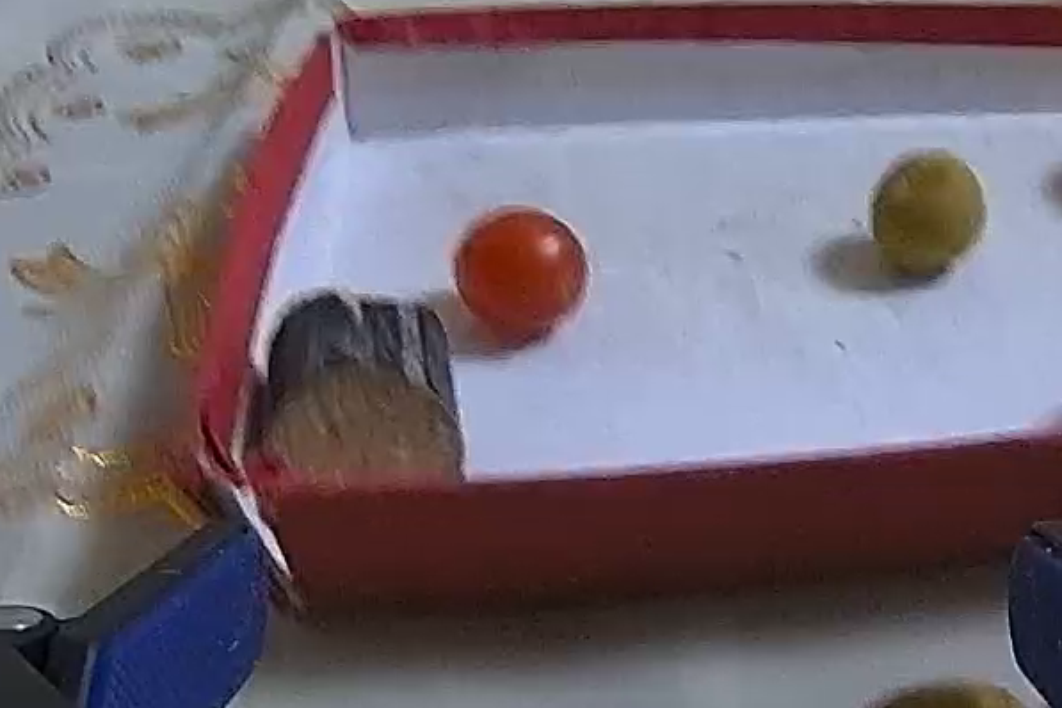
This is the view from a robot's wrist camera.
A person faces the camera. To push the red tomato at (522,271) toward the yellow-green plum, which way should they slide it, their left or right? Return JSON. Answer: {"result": "left"}
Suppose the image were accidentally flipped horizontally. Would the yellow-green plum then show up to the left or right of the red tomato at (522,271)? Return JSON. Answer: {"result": "left"}
